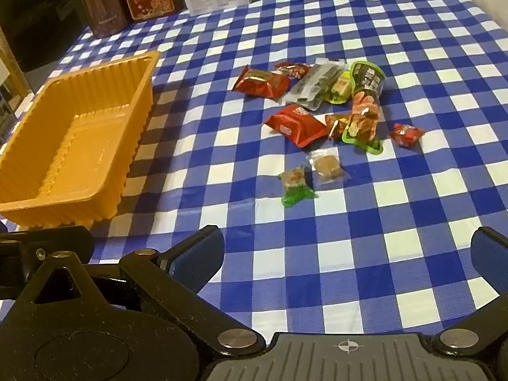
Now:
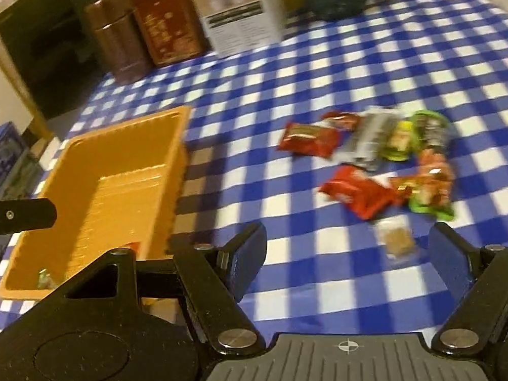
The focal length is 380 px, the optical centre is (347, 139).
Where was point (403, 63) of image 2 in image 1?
[356, 26]
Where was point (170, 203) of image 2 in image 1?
[136, 135]
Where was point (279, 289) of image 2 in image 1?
[222, 203]
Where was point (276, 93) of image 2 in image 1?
[238, 47]
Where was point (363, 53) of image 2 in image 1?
[321, 16]
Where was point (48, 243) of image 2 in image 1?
[23, 168]
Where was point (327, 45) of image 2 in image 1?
[290, 8]
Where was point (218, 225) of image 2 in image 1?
[176, 153]
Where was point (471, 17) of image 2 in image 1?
out of view
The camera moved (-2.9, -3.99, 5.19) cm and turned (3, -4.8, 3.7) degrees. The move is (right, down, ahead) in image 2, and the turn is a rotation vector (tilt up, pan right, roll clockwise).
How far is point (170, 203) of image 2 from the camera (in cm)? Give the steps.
In image 1: (136, 135)
Lens distortion: too large to triangulate
Depth ≈ 37.6 cm
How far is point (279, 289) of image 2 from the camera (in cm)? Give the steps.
In image 1: (222, 203)
Lens distortion: too large to triangulate
Depth ≈ 30.0 cm
